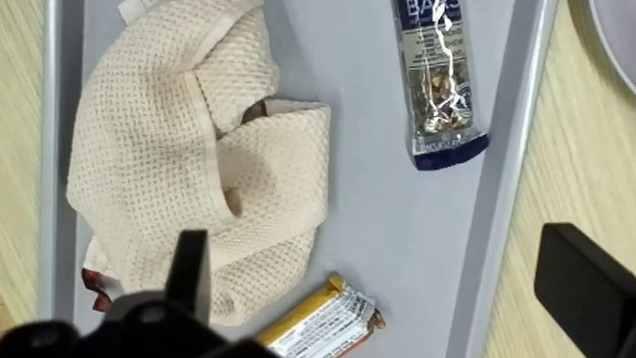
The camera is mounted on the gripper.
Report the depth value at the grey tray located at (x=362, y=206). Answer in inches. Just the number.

16.2

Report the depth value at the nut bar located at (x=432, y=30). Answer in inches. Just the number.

14.4

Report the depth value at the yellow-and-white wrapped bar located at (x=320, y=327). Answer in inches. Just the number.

15.9

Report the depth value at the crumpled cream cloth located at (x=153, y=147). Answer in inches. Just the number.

13.7

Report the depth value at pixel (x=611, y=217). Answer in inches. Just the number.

16.3

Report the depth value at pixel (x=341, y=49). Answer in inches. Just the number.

15.2

